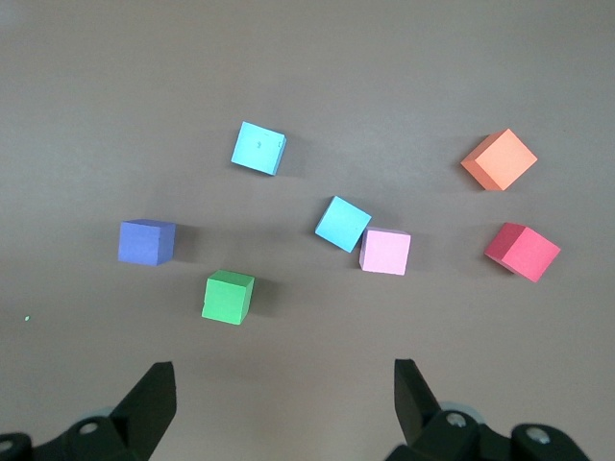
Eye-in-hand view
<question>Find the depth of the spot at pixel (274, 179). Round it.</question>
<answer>I'd estimate 58 cm.</answer>
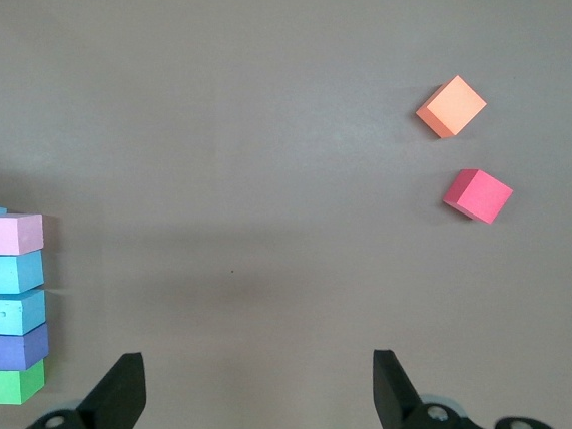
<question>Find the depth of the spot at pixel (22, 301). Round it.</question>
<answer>I'd estimate 62 cm.</answer>
